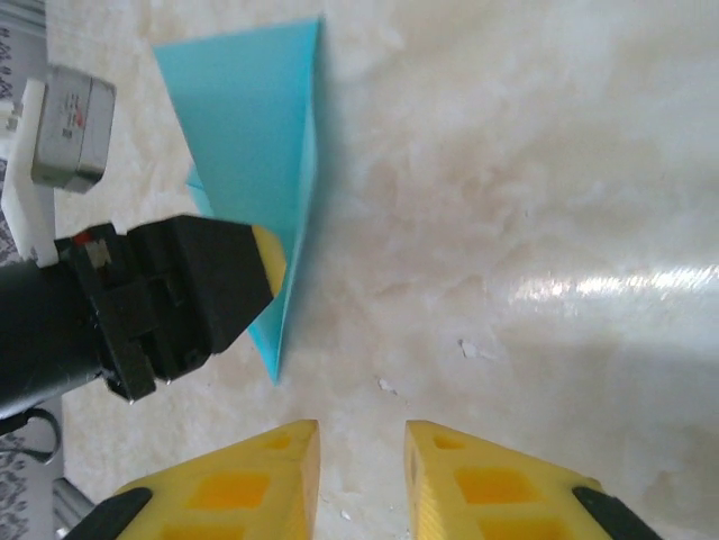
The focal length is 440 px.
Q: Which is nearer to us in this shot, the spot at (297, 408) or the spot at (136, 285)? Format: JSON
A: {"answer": "spot at (136, 285)"}
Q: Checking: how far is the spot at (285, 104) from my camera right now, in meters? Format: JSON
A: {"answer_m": 0.246}
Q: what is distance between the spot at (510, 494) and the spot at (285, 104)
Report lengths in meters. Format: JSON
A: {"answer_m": 0.228}
